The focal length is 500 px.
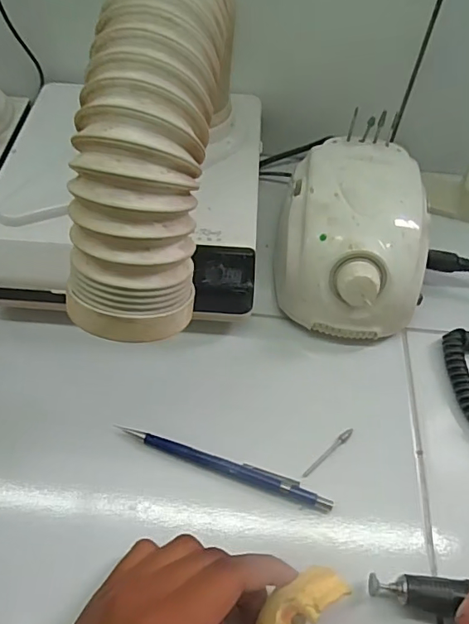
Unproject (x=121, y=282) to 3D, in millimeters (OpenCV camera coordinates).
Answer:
(-50, -13, 223)

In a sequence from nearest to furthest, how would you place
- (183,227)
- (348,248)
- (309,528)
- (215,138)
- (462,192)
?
(183,227)
(309,528)
(348,248)
(215,138)
(462,192)

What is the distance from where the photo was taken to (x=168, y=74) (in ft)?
0.67

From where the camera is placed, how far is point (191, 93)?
0.699 feet

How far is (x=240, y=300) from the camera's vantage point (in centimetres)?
33.9

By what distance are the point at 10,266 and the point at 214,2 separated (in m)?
0.21

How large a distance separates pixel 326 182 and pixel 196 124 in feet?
0.53

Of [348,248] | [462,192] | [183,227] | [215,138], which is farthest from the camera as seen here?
[462,192]

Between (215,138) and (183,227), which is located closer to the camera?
(183,227)

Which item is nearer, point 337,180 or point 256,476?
point 256,476

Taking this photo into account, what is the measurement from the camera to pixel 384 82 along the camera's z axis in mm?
464

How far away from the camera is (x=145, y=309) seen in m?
0.23

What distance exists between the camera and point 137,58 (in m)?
0.20

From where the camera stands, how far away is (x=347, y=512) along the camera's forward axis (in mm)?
303

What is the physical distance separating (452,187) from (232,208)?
0.23 m

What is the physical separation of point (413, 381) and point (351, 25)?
32.4 cm

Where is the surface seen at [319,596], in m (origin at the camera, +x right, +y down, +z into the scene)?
(0.041, 0.137, 0.241)

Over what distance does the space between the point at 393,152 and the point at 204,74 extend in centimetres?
20.9

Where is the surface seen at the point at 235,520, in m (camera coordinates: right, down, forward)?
(0.001, 0.125, 0.299)

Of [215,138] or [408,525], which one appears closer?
[408,525]

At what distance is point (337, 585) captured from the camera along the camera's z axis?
248 mm

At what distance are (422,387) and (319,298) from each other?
97mm

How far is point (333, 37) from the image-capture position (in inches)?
17.94
